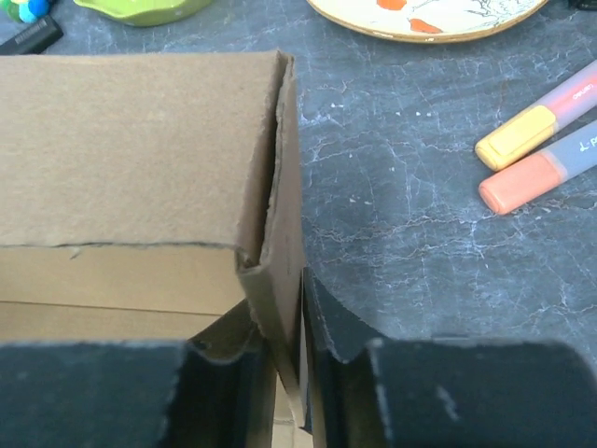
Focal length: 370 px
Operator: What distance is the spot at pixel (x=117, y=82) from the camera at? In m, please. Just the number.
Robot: 0.102
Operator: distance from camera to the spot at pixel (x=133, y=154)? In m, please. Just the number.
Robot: 0.085
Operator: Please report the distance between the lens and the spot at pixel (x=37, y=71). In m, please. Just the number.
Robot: 0.106
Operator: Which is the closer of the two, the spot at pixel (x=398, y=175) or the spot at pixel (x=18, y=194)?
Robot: spot at pixel (x=18, y=194)
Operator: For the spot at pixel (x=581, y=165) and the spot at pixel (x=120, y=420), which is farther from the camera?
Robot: spot at pixel (x=581, y=165)
